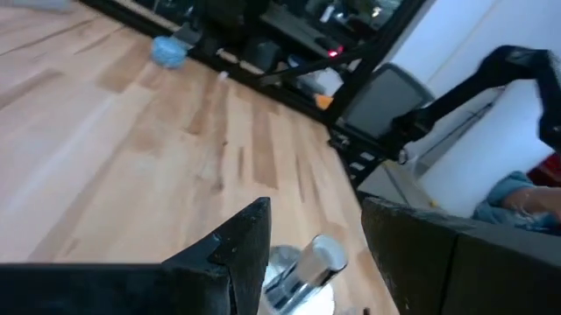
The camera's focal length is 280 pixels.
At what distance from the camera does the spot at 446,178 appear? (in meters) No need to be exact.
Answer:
3.27 meters
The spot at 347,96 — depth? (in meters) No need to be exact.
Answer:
0.78 meters
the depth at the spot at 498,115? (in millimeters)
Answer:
2985 millimeters
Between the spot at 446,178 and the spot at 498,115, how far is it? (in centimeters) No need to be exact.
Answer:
84 centimeters
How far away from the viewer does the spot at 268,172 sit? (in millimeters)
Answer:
475 millimeters
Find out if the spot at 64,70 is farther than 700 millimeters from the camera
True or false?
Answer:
False
